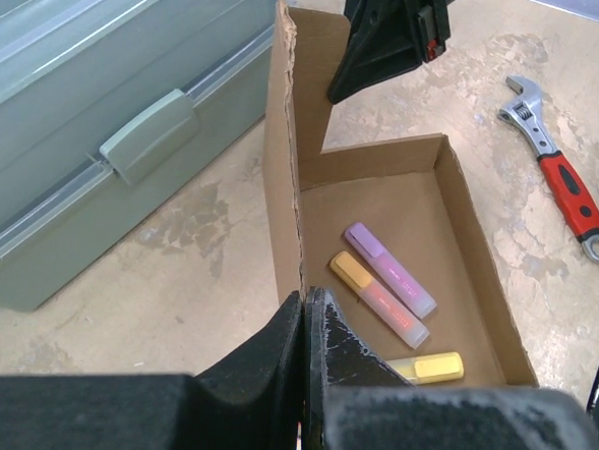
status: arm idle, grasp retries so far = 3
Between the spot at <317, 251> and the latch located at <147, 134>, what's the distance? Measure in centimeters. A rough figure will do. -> 20 cm
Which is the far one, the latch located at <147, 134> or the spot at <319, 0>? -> the spot at <319, 0>
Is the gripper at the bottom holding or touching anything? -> It appears to be pinching the edge of the upright cardboard flap.
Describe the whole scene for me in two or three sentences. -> An open cardboard box with a few highlighter-like markers inside sits on a worn beige surface, with its flap standing up. A grey-green plastic case with a latch is on the left, and a red-handled adjustable wrench lies on the right. Black gripper jaws come in from the bottom edge, and another black tool-like part is at the top.
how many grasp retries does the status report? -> 3 retries
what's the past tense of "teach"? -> taught
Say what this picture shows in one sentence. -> A robot gripper's view of a cardboard box with its flap raised and markers inside, next to a plastic case and a wrench.
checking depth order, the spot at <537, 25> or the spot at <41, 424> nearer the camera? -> the spot at <41, 424>
